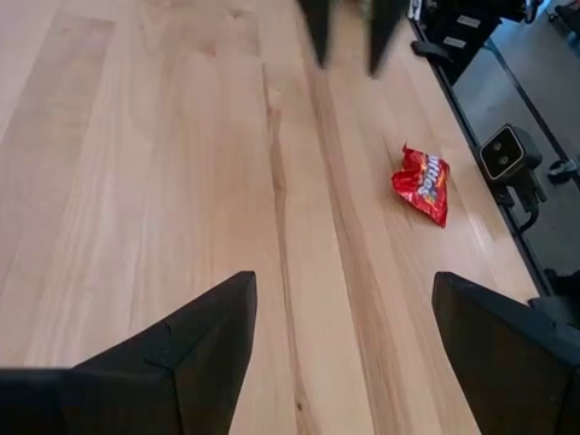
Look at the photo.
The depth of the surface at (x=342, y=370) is 24.4 centimeters.
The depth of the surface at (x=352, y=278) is 28.6 centimeters.
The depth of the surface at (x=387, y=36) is 28.0 centimeters.
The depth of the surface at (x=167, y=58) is 37.3 centimeters.
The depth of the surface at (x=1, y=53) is 32.2 centimeters.
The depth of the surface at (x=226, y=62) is 39.4 centimeters.
